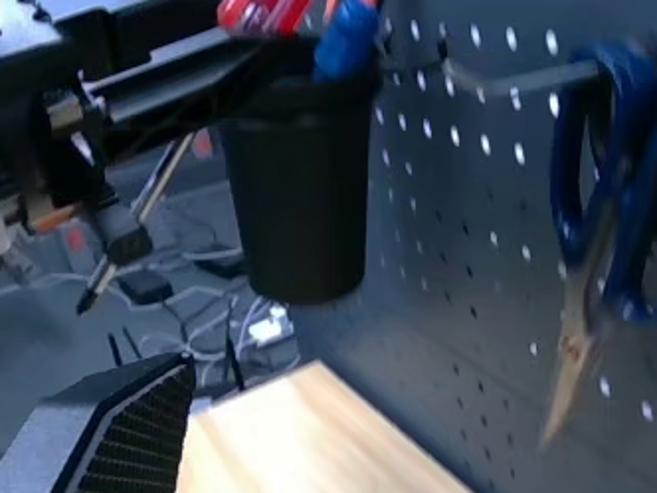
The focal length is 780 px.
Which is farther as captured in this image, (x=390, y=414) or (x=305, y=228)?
(x=390, y=414)

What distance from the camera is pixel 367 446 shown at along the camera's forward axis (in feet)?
1.747

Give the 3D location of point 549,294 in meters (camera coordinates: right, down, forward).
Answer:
(0.091, 0.020, 0.316)

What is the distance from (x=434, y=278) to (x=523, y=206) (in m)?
0.106

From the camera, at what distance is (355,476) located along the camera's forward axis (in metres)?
0.505

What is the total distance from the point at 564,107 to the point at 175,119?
117mm

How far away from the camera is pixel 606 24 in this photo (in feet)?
0.796

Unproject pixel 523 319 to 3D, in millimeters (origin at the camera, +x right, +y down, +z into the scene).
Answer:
(87, 33, 342)

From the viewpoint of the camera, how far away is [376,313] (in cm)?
51.1

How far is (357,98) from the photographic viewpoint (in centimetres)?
30.7

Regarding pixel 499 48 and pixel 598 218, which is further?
pixel 499 48

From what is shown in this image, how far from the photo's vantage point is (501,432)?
406 mm

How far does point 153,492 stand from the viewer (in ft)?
0.289

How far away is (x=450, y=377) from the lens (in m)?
0.441

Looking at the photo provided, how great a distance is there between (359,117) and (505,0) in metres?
0.071

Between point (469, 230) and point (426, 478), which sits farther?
point (426, 478)

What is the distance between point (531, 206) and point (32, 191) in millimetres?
184

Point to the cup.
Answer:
(299, 175)
